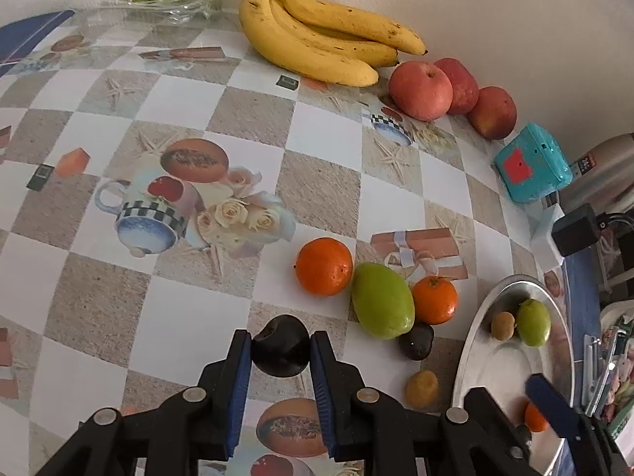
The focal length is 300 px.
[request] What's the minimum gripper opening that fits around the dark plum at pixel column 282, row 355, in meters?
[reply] 0.027
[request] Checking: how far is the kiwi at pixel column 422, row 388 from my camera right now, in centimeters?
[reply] 16.9
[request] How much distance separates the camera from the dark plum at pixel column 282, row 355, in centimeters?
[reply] 11.6
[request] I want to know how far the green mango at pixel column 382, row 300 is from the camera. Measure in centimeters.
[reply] 17.0
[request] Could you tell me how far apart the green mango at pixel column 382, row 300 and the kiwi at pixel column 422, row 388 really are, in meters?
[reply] 0.070
